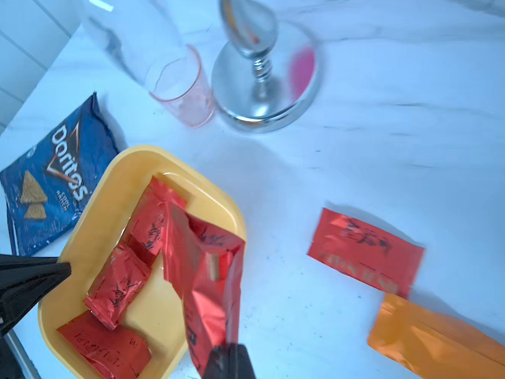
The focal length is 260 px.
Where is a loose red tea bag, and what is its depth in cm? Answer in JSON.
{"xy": [366, 254], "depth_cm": 26.6}
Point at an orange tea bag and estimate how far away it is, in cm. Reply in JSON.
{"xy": [453, 357], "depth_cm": 22.6}
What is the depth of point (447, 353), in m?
0.23
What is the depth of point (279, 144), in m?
0.33
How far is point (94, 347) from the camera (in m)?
0.29
